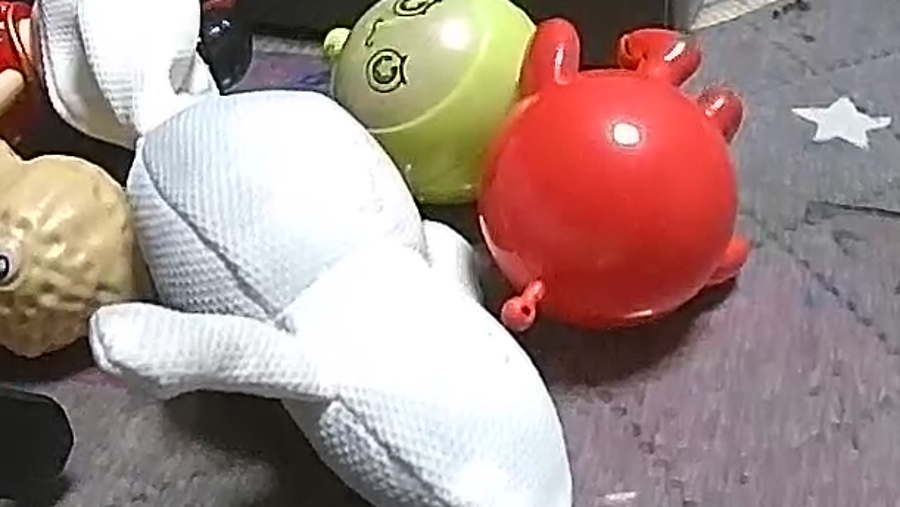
### What horizontal direction, left or right, takes the tan peanut toy at column 31, row 240 to the white plush animal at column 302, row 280 in this picture?
Right.

### With the tan peanut toy at column 31, row 240 as the fixed target, is the green round toy at column 424, row 68 moved down or up in the image?
Down.

### In the picture, would the tan peanut toy at column 31, row 240 be moved right or left to get to the red round toy at column 604, row 187?
Right.

### Which 3D move takes the green round toy at column 424, row 68 to the red round toy at column 604, row 187, stated as camera left/right, up/down and forward/back distances? (in cm)
3.4 cm right; 2.8 cm down; 2.9 cm back.

